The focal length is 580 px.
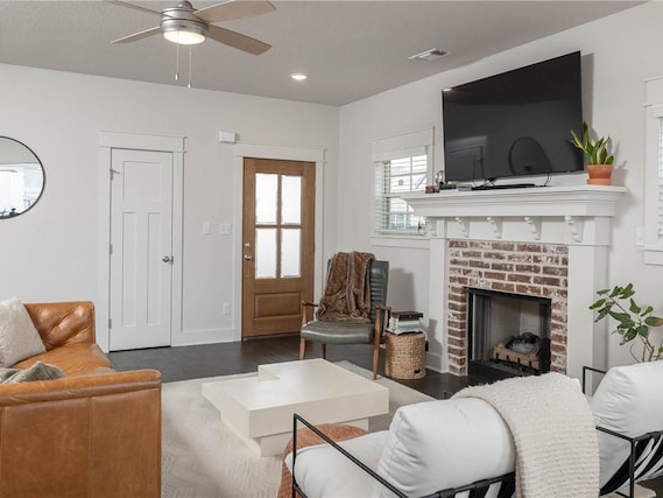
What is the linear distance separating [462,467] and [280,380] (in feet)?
6.91

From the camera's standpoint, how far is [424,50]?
444 cm

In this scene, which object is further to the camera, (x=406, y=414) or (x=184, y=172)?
(x=184, y=172)

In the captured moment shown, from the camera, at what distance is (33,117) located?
5.22 metres

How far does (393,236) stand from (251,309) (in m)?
1.76

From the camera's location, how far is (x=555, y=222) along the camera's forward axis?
392 centimetres

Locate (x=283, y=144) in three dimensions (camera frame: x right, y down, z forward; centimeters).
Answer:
(-52, -115, 635)

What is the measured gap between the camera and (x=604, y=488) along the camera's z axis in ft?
6.31

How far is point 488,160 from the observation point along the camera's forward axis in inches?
172

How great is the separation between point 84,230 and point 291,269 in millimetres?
2182

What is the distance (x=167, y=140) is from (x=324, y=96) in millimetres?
1678

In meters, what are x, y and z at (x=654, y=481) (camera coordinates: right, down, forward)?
(1.59, 1.14, 2.81)

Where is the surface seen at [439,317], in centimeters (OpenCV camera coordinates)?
(92, 58, 489)

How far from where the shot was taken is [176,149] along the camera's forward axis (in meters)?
5.82

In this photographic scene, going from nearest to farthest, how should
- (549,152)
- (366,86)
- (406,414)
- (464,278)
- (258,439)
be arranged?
(406,414), (258,439), (549,152), (464,278), (366,86)

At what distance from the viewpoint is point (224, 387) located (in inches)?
132

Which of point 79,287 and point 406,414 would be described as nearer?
point 406,414

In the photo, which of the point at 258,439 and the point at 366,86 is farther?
the point at 366,86

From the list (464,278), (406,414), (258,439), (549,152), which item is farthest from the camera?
(464,278)

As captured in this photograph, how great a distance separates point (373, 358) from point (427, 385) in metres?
0.59

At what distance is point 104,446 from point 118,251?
3872mm

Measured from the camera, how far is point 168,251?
19.1 ft

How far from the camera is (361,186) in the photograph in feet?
20.7
